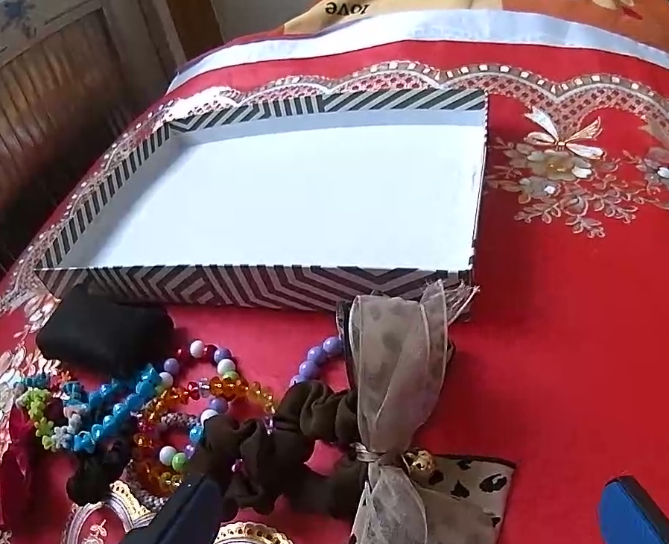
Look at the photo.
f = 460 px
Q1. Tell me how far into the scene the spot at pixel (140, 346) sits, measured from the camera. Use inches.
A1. Approx. 9.4 inches.

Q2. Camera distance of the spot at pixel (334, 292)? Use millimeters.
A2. Approx. 233 millimeters.

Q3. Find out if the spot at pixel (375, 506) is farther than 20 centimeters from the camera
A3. No.

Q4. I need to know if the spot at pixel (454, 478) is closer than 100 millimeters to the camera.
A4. No.

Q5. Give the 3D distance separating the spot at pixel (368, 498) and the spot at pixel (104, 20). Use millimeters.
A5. Approx. 806 millimeters.

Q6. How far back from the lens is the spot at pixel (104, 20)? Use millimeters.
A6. Approx. 619 millimeters.

